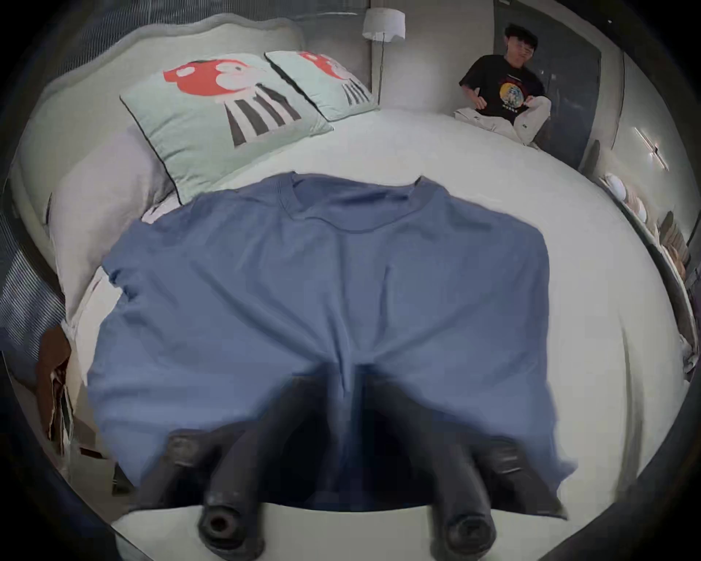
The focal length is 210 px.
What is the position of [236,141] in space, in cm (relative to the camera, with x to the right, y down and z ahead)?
(-19.9, -24.1, 27.1)

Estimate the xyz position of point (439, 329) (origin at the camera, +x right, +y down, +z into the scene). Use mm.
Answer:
(59, 33, 128)

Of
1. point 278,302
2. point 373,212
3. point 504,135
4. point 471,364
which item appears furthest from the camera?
point 504,135

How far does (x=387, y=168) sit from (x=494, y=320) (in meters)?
0.257

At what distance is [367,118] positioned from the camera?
1.878ft

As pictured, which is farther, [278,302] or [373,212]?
[373,212]

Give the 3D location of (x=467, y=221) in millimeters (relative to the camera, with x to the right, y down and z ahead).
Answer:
(120, -61, 188)

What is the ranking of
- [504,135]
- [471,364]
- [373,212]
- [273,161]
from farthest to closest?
[504,135]
[273,161]
[373,212]
[471,364]

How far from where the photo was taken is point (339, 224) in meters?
0.186

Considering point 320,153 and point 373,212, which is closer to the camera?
point 373,212

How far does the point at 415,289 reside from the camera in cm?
14.6

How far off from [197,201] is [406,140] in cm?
42.8

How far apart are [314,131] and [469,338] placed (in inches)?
20.26

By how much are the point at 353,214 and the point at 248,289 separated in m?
0.117

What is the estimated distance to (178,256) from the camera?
6.69 inches

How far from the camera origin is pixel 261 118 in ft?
0.956

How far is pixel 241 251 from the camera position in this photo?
0.172m

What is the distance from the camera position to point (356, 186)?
217 millimetres

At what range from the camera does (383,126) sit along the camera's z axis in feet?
1.592

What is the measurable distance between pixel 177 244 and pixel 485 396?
1.026 ft

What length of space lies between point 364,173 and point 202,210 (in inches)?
8.91

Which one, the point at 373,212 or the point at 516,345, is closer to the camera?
the point at 516,345

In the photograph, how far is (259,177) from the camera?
28.7 centimetres
